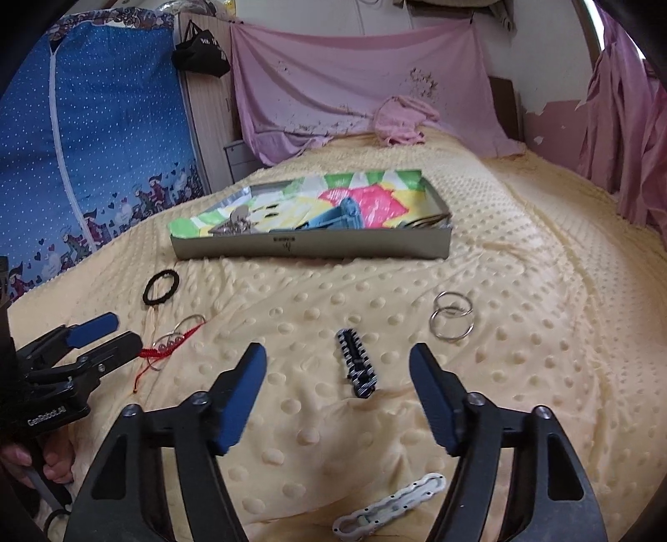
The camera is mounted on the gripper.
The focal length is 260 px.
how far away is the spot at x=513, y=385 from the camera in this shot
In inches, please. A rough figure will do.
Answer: Close to 5 in.
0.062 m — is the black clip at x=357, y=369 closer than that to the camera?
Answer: no
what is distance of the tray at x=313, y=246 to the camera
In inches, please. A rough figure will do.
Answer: Maybe 10 in.
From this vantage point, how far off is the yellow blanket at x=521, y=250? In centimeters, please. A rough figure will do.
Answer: Around 23 cm.
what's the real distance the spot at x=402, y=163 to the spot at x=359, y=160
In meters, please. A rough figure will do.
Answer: I'd say 0.15 m.
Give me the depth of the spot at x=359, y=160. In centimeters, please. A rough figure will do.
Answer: The camera is 75 cm from the spot at x=359, y=160.
